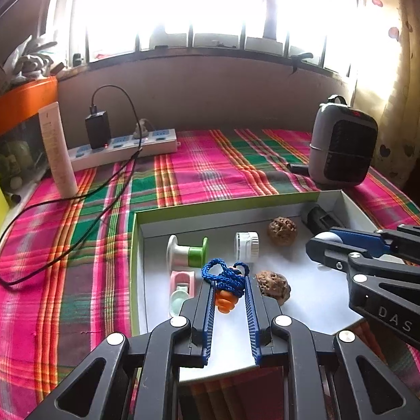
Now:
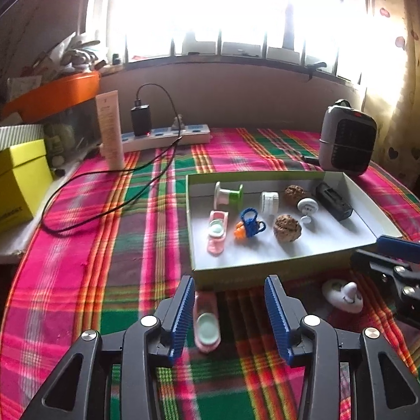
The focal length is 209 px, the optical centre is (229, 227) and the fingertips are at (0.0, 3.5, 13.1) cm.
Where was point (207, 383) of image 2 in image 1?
out of view
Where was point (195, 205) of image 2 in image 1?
[151, 252]
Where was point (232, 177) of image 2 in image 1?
[196, 210]
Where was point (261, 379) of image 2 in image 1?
out of view
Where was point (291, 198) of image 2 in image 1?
[277, 236]
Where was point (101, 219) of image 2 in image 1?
[47, 271]
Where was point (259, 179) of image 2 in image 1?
[234, 209]
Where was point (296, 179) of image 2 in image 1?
[282, 204]
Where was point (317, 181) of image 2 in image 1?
[309, 203]
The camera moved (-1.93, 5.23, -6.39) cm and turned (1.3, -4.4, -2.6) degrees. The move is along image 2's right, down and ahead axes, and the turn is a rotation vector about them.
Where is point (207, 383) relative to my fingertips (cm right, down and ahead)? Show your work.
Same point in image 1: out of view, so can't triangulate
Estimated depth ≈ 11.7 cm
Right of the camera ≈ -1.6 cm
Down from the camera ≈ 11.0 cm
From the fingertips = (right, down, depth) − fingertips = (-1.6, 11.0, 11.7) − (0.0, 3.5, 13.1) = (-1.6, 7.5, -1.4) cm
If I closed now, would that point be between the fingertips? no
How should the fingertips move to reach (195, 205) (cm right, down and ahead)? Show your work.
Same point in image 1: (151, 252)
Lens distortion: small
Corrected for the turn = (151, 252) rotated by (-1.3, 4.4, 2.6) degrees = (167, 253)
Parallax in y = 253 − 205 = 48 px
Pixels from centre = 253 − 227 = 26 px
Depth = (focal length × move down − pixels from centre × move ahead) / parallax = (209 × 5.23 − 26 × (-6.39)) / 48 = (1093.07 − (-166.14)) / 48 = 1259.21 / 48 = 26.2 cm
Right of the camera = (x − centre x) × depth / focal length = (195 − 229) × 26.2 / 209 = -4.3 cm
Down from the camera = (y − centre y) × depth / focal length = (205 − 227) × 26.2 / 209 = -2.8 cm
From the fingertips = (right, down, depth) − fingertips = (-4.3, -2.8, 26.2) − (0.0, 3.5, 13.1) = (-4.3, -6.3, 13.1) cm
If I closed now, would that point be between the fingertips? no
